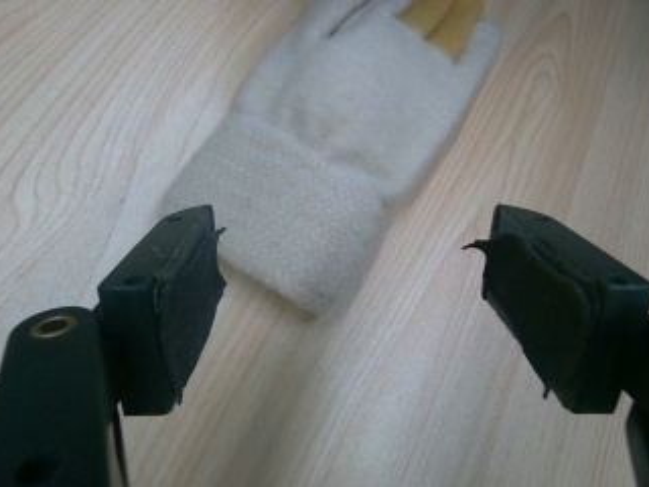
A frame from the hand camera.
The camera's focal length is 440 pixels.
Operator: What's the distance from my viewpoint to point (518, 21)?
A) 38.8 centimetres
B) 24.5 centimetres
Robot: B
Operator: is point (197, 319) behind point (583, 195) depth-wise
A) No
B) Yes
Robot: A
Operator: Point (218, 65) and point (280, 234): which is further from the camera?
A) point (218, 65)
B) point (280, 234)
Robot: A
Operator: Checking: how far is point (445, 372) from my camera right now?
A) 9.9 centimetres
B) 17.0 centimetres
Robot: B
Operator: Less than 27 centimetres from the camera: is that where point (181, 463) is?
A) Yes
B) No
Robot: A
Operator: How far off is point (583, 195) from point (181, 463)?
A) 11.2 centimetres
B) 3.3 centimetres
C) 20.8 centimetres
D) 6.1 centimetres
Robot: C
